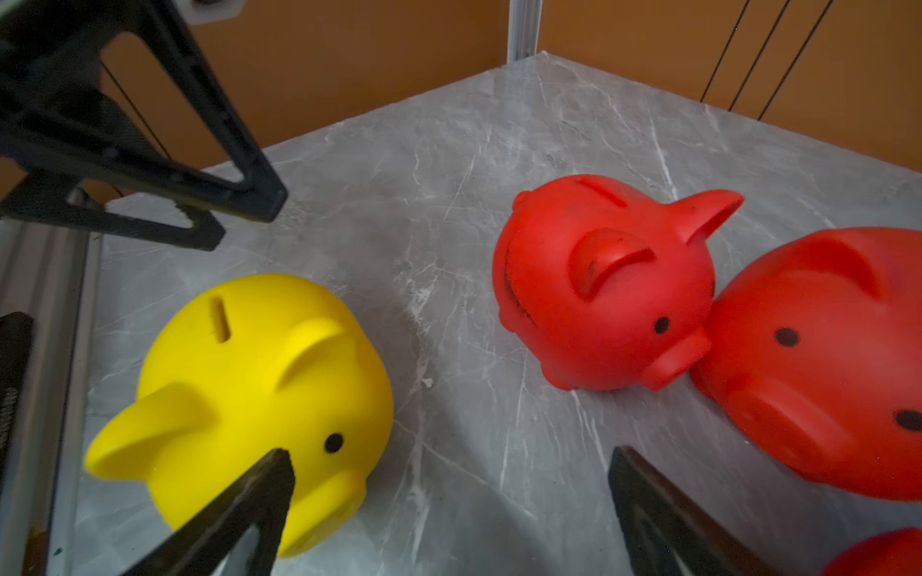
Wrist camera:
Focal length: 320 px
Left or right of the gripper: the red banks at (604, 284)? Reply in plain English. Going by the photo, right.
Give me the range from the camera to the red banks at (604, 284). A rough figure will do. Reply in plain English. I'd estimate 14 cm.
